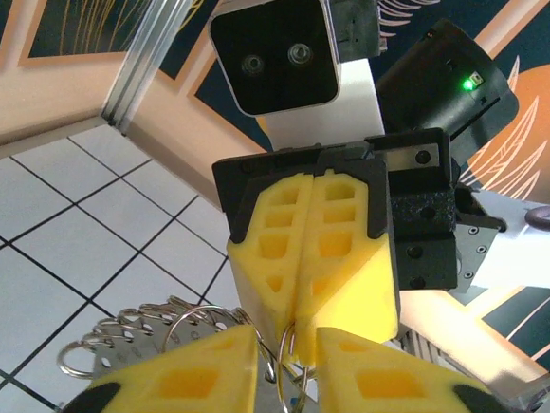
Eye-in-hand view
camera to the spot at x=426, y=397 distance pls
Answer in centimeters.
The spot at x=426, y=397 sits about 6.0 centimeters away.
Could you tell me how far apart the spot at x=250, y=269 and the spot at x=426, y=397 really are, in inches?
About 2.4 inches apart.
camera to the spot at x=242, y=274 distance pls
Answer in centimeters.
Roughly 11.3 centimeters from the viewpoint.
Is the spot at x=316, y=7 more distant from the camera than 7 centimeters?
Yes.
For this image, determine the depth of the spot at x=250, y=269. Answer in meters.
Close to 0.111 meters.
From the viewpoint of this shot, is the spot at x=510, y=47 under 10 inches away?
No.
